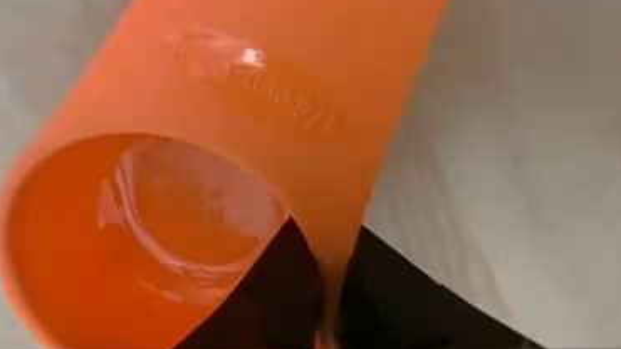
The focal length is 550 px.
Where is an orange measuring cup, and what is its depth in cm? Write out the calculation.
Position in the image: (212, 138)
Edge pixels: (115, 30), (386, 139)
Size in pixels = sqrt((386 - 115)**2 + (139 - 30)**2) = 292 px
True size ~ 4.5 cm
Depth = focal length * true size / size in pixels = 550 * 4.5 / 292 = 8.5 cm
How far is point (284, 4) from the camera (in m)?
0.078
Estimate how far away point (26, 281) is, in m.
0.098
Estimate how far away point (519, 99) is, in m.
0.100
